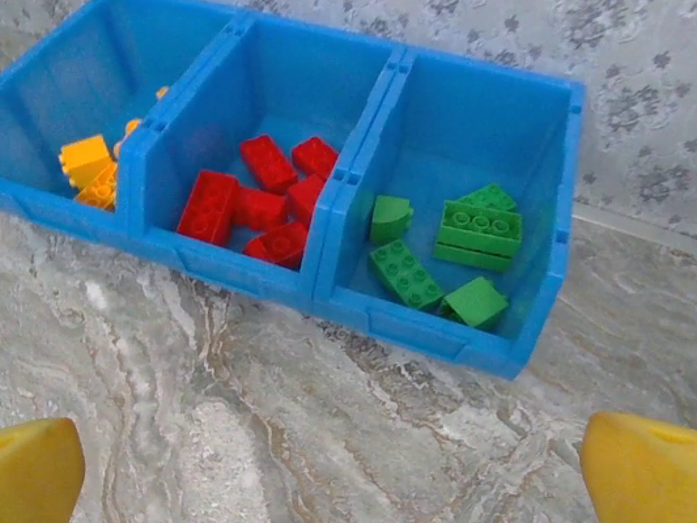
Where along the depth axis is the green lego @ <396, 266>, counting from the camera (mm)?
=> Looks like 416 millimetres.
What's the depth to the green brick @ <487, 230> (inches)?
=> Looks like 16.6 inches.
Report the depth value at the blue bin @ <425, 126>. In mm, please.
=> The depth is 481 millimetres.
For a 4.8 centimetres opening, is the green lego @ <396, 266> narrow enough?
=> yes
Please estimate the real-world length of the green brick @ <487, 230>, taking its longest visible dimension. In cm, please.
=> Roughly 6.4 centimetres.
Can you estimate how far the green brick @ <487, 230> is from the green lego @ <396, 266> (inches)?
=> Just about 3.2 inches.
